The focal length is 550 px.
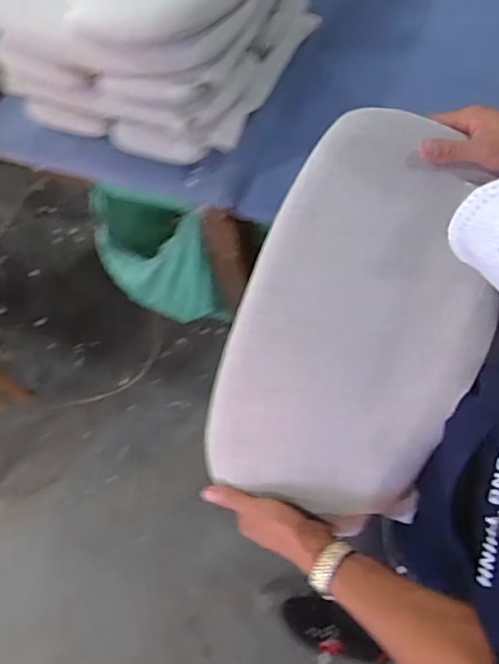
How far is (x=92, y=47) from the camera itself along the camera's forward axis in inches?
30.29

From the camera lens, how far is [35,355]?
1753 millimetres

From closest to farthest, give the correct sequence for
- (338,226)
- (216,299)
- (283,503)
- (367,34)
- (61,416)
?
(338,226) → (283,503) → (367,34) → (216,299) → (61,416)

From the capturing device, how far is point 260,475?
58.6cm

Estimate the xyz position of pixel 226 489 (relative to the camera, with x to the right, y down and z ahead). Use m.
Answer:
(-0.025, 0.172, 0.597)

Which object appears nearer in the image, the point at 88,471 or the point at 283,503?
the point at 283,503

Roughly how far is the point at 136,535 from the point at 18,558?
13.44 inches

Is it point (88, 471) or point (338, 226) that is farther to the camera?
point (88, 471)

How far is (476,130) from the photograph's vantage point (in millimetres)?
520

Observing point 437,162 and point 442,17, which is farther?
point 442,17

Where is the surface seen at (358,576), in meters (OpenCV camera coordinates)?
(0.101, 0.228, 0.510)

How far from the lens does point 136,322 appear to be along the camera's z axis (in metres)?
1.778

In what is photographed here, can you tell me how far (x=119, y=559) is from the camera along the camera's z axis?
4.798 ft

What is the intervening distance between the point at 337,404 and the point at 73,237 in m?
1.651

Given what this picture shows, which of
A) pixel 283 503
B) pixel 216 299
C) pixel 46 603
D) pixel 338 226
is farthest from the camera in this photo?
pixel 46 603

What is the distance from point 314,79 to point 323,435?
2.458 feet

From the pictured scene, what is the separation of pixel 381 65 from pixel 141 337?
1.077 m

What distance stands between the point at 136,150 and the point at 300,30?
0.392 meters

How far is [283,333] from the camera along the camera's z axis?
0.541 meters

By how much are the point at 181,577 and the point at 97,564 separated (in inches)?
9.53

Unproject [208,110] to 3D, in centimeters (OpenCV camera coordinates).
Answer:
(-6.4, -34.7, 84.8)

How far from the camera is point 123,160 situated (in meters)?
0.982

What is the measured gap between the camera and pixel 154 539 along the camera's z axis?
1.465 m
